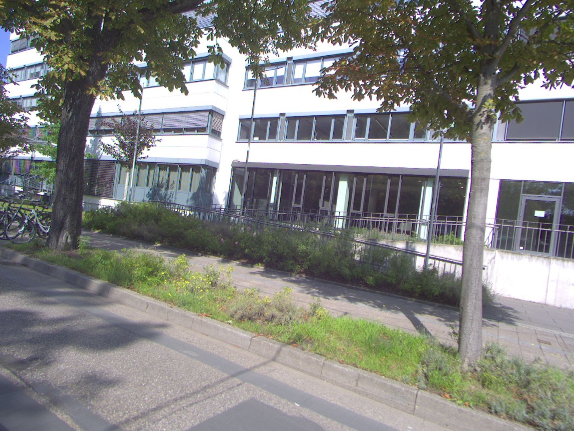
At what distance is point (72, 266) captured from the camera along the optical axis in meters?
6.87

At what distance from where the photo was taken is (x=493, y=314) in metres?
7.68

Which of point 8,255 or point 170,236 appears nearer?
point 8,255

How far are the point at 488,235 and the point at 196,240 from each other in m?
9.40

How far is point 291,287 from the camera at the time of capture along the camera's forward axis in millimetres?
8100

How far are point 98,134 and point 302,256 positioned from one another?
24.1m

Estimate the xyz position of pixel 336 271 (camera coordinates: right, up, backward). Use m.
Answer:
(1.34, -1.47, -9.59)

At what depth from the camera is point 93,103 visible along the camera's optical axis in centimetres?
827

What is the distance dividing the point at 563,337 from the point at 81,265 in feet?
30.1

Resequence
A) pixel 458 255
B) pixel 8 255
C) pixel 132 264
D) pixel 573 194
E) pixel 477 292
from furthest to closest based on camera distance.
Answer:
pixel 573 194, pixel 458 255, pixel 8 255, pixel 132 264, pixel 477 292

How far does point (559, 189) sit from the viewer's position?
1597 cm

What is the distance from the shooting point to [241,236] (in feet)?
35.9

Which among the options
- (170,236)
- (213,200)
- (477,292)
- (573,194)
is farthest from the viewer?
(213,200)

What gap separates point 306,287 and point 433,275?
127 inches

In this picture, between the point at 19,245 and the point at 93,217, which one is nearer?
the point at 19,245

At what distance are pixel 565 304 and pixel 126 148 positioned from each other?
1934 centimetres

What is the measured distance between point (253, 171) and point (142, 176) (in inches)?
296

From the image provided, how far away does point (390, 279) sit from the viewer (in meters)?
8.63

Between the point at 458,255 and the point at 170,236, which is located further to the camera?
the point at 170,236

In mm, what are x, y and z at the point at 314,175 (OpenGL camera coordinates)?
(1702, 2424, -22283)

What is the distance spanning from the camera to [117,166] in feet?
81.5

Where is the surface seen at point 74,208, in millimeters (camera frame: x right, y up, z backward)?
(-5054, 158, -8392)

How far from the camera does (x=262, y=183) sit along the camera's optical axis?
80.5 feet
